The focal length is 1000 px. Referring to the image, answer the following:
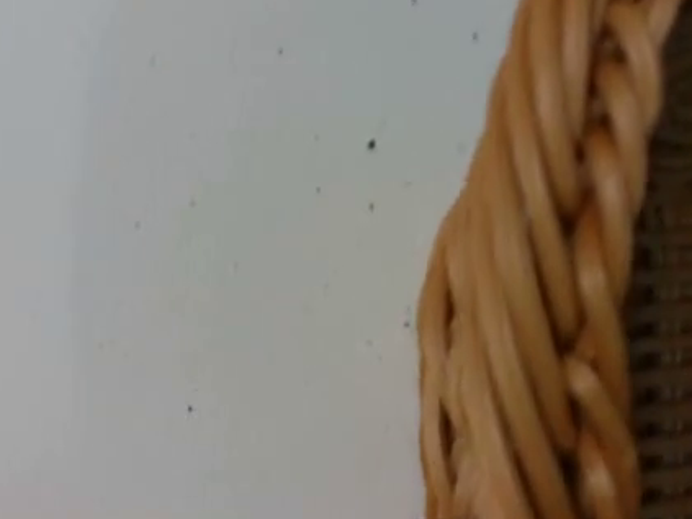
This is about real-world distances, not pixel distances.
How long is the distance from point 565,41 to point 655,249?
0.066 meters

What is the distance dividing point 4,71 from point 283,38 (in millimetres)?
42

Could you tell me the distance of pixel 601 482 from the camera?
94mm

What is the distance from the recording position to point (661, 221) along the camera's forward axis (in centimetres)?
15.7

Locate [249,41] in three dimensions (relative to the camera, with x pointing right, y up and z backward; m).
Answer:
(-0.015, 0.033, -0.157)

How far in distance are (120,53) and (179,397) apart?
5.1 cm

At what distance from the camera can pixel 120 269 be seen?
0.484 feet

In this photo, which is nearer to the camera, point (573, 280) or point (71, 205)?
point (573, 280)

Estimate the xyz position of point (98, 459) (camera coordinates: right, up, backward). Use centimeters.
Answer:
(-3.6, -2.9, -14.5)

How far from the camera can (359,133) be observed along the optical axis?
162mm

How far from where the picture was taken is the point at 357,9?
16.2cm

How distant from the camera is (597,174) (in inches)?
3.86

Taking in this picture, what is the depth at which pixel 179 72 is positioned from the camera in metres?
0.152

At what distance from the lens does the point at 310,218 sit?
6.25 inches

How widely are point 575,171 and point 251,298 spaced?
2.71 inches

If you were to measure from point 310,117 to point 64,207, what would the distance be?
0.040 m

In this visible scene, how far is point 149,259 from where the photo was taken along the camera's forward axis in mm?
149

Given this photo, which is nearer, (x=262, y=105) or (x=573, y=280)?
(x=573, y=280)

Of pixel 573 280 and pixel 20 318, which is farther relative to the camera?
pixel 20 318

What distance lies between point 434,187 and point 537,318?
0.074 m

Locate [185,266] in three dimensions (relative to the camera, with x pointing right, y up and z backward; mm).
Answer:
(-24, -1, -151)
